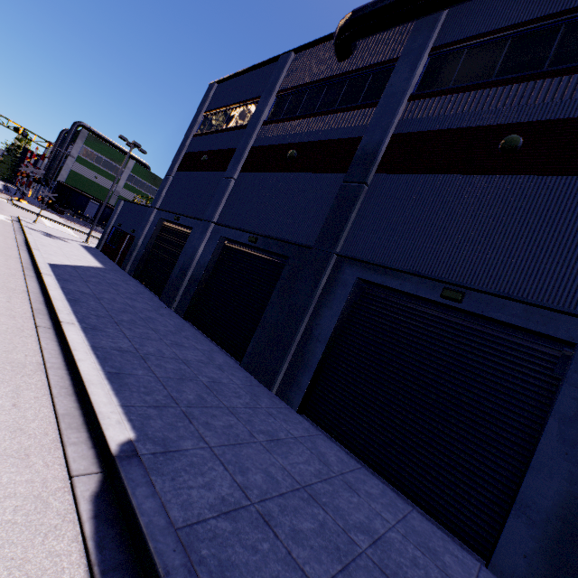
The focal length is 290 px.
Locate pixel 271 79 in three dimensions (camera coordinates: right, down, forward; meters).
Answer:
(-0.95, -11.36, 15.64)

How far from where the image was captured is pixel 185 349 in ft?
31.1

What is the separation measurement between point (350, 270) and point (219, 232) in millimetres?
8006

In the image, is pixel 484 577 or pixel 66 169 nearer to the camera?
pixel 484 577

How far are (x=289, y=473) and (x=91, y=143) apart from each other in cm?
6378

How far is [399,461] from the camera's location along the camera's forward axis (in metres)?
6.91

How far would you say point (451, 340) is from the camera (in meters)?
7.04

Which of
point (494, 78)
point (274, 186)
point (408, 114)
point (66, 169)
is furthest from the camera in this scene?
point (66, 169)

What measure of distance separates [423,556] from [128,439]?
503 centimetres

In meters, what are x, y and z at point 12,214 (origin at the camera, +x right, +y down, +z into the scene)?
(-23.90, -6.43, 24.95)

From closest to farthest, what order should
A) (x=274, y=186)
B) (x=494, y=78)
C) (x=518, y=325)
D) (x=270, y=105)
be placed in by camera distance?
1. (x=518, y=325)
2. (x=494, y=78)
3. (x=274, y=186)
4. (x=270, y=105)

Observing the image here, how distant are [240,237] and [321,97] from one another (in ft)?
23.7

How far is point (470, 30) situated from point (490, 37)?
35.0 inches

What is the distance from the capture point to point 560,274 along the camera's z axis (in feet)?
19.4

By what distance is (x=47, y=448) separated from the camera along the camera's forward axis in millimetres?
3863

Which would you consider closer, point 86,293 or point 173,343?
point 173,343

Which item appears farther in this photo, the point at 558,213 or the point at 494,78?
the point at 494,78

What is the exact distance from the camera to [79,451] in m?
3.96

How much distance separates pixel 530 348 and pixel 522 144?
4964mm

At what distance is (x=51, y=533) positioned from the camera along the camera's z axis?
292 cm

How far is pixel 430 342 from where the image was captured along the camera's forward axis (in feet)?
24.0

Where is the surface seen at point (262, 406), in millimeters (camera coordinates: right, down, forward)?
(-712, 3149, 7723)

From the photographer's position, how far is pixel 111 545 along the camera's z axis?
9.82ft
